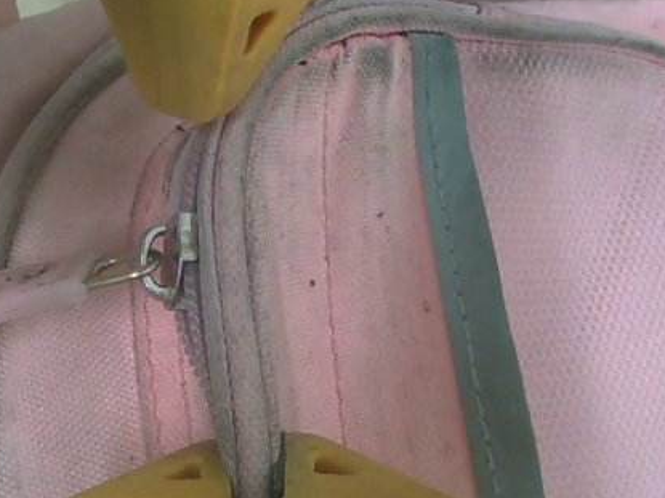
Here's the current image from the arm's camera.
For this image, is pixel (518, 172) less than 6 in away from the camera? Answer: yes
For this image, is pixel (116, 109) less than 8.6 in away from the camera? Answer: yes
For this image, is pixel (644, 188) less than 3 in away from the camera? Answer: no
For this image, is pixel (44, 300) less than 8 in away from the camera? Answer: yes
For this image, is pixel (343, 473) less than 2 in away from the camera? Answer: no
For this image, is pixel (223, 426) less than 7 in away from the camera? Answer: yes
